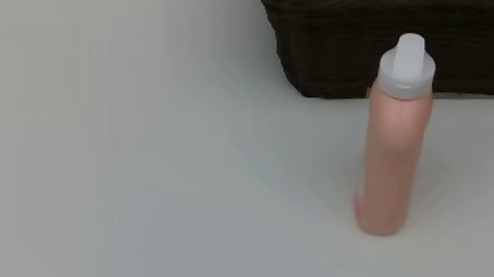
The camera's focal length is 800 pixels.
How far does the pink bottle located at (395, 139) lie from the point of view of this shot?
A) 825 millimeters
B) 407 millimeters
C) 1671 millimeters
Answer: B)
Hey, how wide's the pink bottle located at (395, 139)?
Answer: 28 millimeters.
